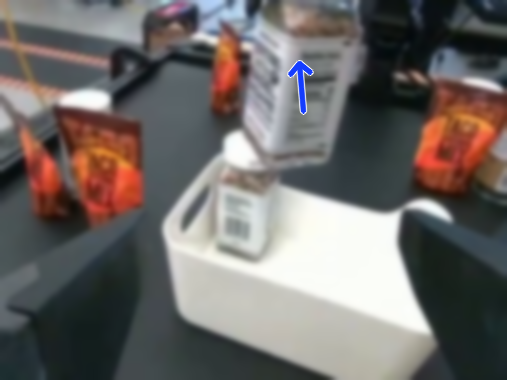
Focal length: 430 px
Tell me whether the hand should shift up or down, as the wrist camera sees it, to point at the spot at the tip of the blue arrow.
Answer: up
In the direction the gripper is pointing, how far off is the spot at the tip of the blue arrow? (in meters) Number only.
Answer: 0.119
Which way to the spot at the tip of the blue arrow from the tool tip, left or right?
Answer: right
